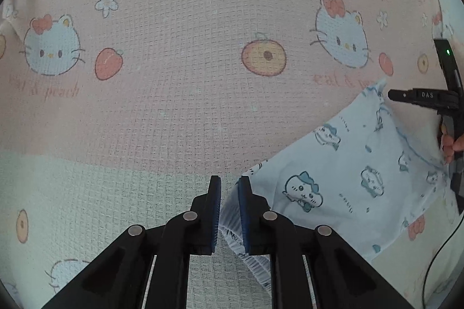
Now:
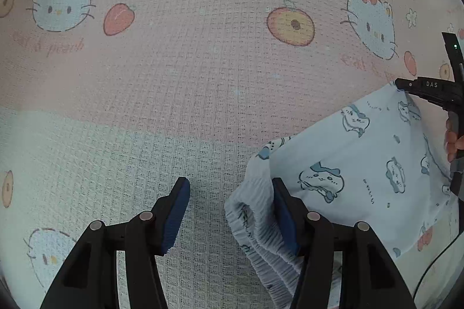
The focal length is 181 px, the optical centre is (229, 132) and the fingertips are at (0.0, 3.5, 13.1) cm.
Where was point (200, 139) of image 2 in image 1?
[194, 173]
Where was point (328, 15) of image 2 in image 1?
[298, 39]
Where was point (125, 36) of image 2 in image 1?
[116, 80]
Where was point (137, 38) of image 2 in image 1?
[128, 81]
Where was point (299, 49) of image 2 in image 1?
[273, 78]
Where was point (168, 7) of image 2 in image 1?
[152, 50]
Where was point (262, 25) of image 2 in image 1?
[237, 61]
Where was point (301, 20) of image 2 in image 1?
[273, 50]
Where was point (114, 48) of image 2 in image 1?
[108, 93]
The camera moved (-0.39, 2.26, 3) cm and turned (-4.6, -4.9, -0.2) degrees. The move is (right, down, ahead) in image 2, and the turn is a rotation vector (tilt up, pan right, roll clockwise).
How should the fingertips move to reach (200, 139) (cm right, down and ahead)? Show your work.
Match in image 1: (194, 173)
Lens distortion: too large to triangulate
Estimated depth ≈ 13.6 cm
Right of the camera = (x - centre x) · depth / focal length = (200 - 229) · 13.6 / 181 = -2.2 cm
Down from the camera = (y - centre y) · depth / focal length = (139 - 132) · 13.6 / 181 = 0.5 cm
Offset = (right, down, depth) - fingertips = (-2.2, 0.5, 13.6) - (0.0, 3.5, 13.1) = (-2.2, -3.0, 0.5) cm
Between the fingers? no
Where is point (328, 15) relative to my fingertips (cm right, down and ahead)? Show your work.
Match in image 1: (298, 39)
Lens distortion: too large to triangulate
Estimated depth ≈ 18.9 cm
Right of the camera ≈ 14.2 cm
Down from the camera ≈ -16.9 cm
Offset = (right, down, depth) - fingertips = (14.2, -16.9, 18.9) - (0.0, 3.5, 13.1) = (14.2, -20.4, 5.8) cm
Between the fingers? no
